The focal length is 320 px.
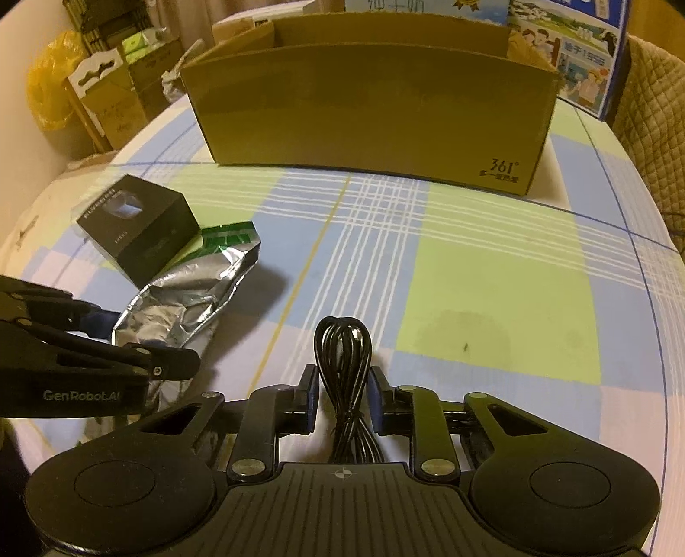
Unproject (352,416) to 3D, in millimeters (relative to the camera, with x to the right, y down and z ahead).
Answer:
(4, 53, 117)

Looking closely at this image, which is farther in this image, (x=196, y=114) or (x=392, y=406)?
(x=196, y=114)

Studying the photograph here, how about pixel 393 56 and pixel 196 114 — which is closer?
pixel 393 56

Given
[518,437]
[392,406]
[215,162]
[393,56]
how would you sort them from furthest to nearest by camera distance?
[215,162] → [393,56] → [392,406] → [518,437]

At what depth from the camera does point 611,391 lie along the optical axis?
6.14 inches

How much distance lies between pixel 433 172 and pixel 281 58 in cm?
17.0

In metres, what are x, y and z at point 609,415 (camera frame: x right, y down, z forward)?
(0.180, 0.089, 0.147)

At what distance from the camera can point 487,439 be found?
0.206ft

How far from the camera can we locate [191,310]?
166 mm

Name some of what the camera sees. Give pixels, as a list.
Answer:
- coiled black cable [342, 343]

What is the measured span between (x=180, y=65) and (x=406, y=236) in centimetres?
119.2

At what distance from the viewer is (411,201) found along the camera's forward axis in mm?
275

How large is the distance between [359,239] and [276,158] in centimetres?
14.0

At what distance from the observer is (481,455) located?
6.4 centimetres

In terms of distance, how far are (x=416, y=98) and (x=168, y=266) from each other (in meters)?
0.250

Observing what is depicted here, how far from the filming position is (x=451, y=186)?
285mm

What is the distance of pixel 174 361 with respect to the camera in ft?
0.482

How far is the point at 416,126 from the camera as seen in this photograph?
0.809 ft
